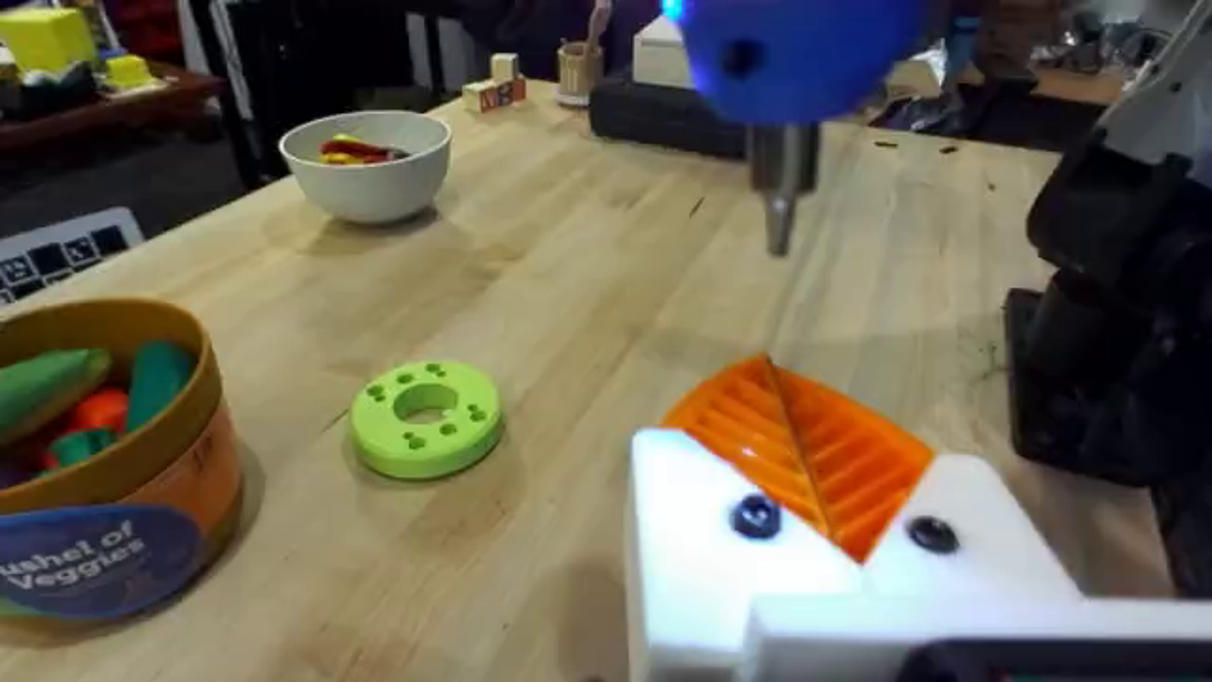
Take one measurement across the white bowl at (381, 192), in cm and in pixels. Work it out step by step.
True size ≈ 13.1 cm
Opposite edges: (290, 167), (447, 167)
Size in the image = 447 − 290 = 157 px
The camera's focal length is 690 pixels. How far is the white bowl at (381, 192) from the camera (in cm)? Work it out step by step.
Distance = focal length × true size ÷ size in the image = 690 × 13.1 ÷ 157 = 57.6 cm
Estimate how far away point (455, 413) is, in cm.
39.8
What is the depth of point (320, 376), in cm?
46.0
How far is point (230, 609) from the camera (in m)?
0.32
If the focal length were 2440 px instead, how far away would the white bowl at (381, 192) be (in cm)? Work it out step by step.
Distance = focal length × true size ÷ size in the image = 2440 × 13.1 ÷ 157 = 203.6 cm
